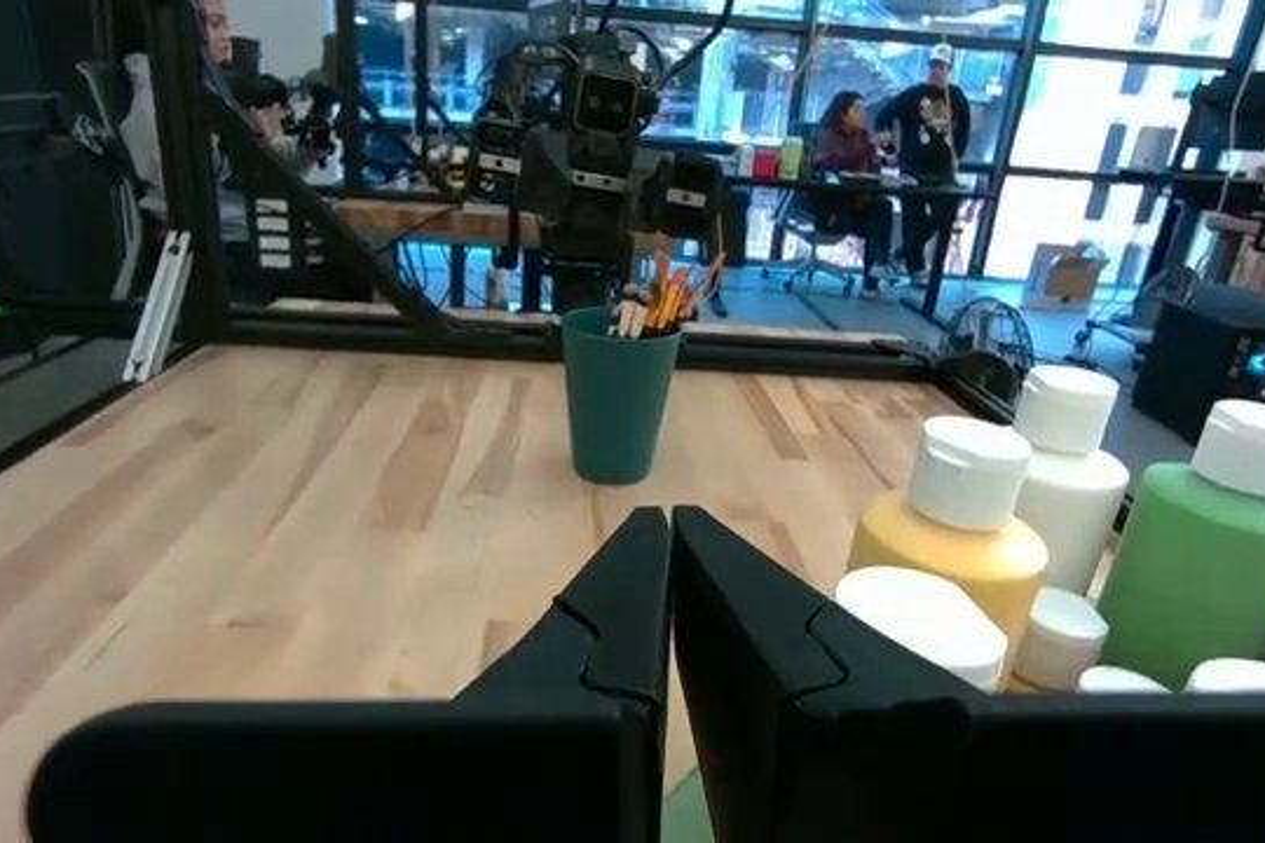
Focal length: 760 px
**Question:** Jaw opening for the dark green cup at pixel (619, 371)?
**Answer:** About 6.4cm

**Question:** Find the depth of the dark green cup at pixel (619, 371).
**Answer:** About 47.8cm

